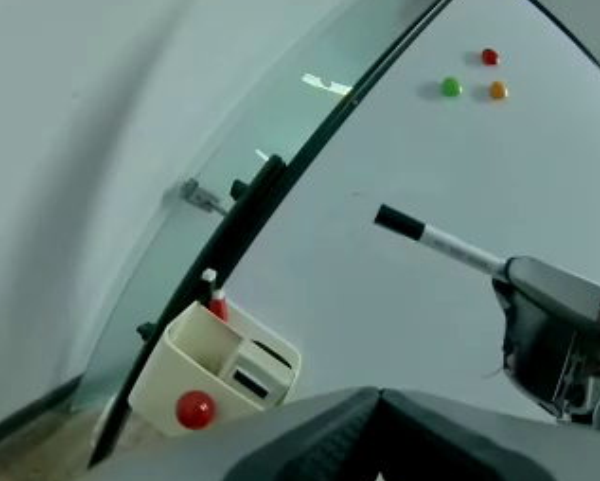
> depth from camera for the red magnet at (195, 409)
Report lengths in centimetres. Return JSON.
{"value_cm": 20.3}
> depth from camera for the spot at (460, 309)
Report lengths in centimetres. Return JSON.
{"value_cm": 30.9}
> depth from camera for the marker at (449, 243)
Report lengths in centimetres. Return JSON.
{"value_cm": 19.5}
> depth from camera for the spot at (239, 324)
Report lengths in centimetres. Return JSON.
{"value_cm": 32.1}
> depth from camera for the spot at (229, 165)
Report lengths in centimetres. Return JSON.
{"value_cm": 107.1}
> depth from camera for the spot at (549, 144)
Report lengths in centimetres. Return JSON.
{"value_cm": 31.5}
